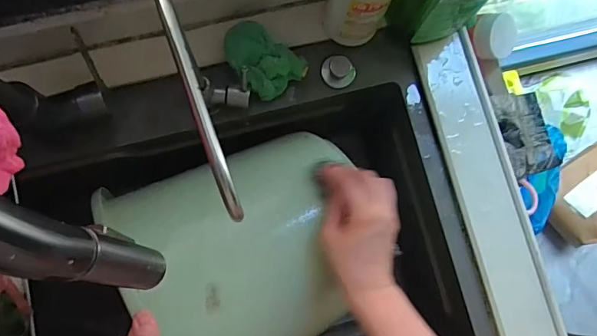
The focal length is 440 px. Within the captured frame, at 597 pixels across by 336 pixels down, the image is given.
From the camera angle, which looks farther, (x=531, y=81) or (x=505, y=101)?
(x=531, y=81)

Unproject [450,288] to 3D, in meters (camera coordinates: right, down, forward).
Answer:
(0.190, 0.152, 0.554)

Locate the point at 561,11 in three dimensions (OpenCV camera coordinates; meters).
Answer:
(0.815, -0.484, 1.368)

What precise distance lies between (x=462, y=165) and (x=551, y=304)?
0.621ft

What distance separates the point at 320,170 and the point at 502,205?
229mm

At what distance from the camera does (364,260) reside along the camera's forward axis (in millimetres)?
434

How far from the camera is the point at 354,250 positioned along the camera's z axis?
17.27 inches

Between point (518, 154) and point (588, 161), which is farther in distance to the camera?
point (588, 161)

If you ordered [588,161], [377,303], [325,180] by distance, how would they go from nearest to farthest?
[377,303]
[325,180]
[588,161]

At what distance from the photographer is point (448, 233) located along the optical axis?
0.535 m

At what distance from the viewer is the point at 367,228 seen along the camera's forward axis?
1.437ft

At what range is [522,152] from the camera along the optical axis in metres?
0.641

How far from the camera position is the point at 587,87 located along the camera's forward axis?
1.416 metres

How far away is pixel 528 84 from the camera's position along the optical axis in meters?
1.399

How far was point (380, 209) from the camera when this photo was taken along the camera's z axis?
441 mm

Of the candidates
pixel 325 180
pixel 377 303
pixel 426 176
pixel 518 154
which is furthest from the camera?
pixel 518 154

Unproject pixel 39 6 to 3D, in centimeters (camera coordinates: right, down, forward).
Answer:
(-26.4, -16.5, 45.0)

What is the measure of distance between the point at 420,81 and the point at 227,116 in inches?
9.54

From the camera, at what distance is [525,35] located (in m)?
1.360

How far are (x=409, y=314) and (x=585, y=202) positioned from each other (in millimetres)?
1057

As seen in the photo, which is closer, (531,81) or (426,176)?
(426,176)

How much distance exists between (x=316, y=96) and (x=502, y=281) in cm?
31.4

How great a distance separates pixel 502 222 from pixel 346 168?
0.681ft
